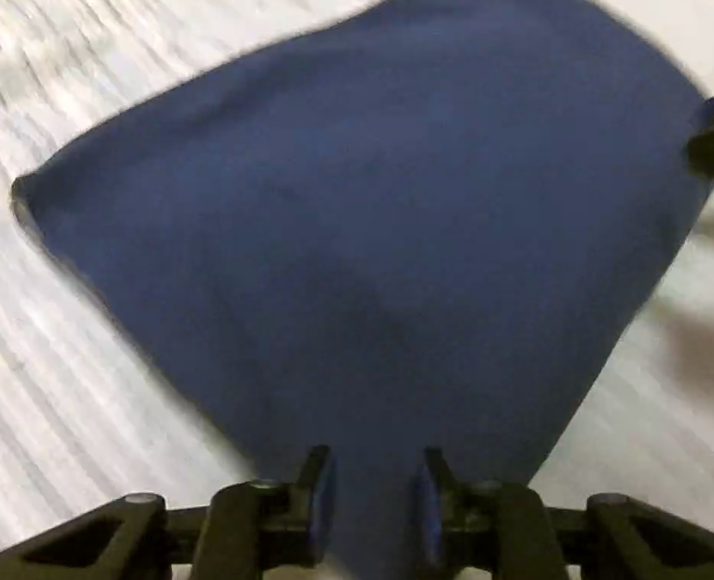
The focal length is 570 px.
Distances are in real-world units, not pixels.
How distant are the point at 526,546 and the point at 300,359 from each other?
11.8 centimetres

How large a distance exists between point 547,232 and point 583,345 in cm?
4.8

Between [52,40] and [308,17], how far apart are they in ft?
0.518

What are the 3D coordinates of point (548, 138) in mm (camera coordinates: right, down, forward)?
(86, -71, 241)

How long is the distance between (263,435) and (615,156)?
20.0cm

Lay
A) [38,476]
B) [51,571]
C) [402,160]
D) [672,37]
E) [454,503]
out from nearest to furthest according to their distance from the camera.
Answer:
[51,571] < [454,503] < [38,476] < [402,160] < [672,37]

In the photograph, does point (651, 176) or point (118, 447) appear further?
point (651, 176)

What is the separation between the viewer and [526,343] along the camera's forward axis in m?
0.194

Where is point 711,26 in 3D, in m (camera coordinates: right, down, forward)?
(0.350, -0.276, 0.441)

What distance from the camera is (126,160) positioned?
0.214 metres

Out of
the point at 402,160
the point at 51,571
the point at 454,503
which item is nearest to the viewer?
the point at 51,571

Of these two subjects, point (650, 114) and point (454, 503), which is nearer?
point (454, 503)

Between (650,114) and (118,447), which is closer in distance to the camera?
(118,447)

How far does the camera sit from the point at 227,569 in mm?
72

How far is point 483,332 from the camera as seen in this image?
0.636ft

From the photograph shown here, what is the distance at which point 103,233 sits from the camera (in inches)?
7.92

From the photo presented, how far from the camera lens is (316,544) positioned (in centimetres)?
9.5

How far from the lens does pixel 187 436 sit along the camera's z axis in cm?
17.7

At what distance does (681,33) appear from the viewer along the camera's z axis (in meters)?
0.408

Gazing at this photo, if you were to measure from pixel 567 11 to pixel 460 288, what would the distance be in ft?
0.710

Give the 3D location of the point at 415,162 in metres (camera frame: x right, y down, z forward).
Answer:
(0.023, -0.052, 0.224)

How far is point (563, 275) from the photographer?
0.209m

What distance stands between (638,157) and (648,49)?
10.7 cm
